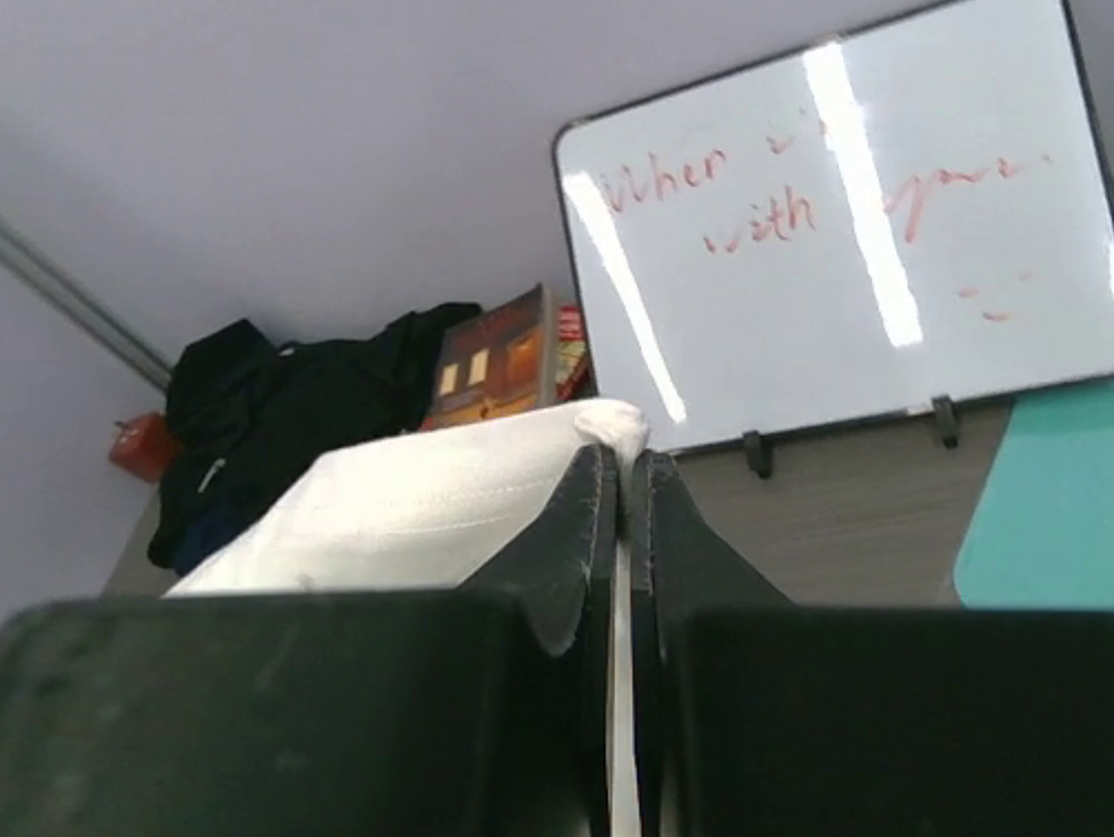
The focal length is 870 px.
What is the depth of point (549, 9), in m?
0.678
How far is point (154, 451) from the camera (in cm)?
97.8
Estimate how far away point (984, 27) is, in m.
0.631
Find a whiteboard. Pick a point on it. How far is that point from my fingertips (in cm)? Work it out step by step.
Where the fingertips would meet: pixel (628, 468), depth ≈ 14.9 cm
Whiteboard: pixel (855, 225), depth ≈ 66.4 cm
Forward = object depth - fingertip depth = 66.4 - 14.9 = 51.5 cm
Right of the fingertips ≈ 16.4 cm
Down from the fingertips ≈ -12.3 cm
Distance = √(forward² + right² + down²) = √(51.5² + 16.4² + (-12.3)²) = 55.4 cm
